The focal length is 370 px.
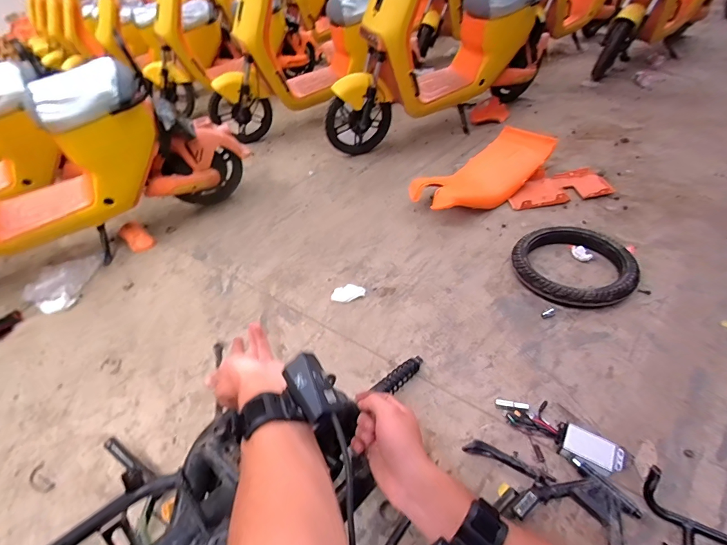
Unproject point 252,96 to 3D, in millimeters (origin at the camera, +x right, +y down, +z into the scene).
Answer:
(-661, -1055, 2188)

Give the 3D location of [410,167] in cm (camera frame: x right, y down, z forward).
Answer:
(24.3, -54.1, 187.6)

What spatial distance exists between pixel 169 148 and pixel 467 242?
1261 millimetres

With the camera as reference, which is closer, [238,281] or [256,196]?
[238,281]

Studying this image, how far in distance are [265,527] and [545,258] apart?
1.257 metres

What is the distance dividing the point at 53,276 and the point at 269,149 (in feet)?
4.054

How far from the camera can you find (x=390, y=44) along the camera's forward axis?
1.636m

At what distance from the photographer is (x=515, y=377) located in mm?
976

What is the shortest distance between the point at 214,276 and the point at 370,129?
116.1 centimetres

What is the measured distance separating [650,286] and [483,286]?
0.509 m

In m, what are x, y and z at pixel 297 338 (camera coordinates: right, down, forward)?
(-0.207, 0.207, 1.147)

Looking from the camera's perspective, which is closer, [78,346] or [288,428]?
[288,428]

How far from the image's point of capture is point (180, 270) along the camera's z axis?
150.1cm

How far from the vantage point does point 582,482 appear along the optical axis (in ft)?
2.428

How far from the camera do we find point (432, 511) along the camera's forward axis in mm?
348

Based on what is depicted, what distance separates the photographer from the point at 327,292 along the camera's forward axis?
1305mm

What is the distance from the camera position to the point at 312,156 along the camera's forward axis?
2073mm

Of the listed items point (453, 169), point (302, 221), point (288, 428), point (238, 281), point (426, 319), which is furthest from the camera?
point (453, 169)

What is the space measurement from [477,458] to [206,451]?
634 mm

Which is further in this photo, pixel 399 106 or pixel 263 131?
pixel 263 131

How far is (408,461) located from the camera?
0.367 meters

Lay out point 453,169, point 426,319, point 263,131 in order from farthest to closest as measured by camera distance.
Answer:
1. point 263,131
2. point 453,169
3. point 426,319

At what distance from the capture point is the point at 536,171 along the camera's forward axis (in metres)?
1.648
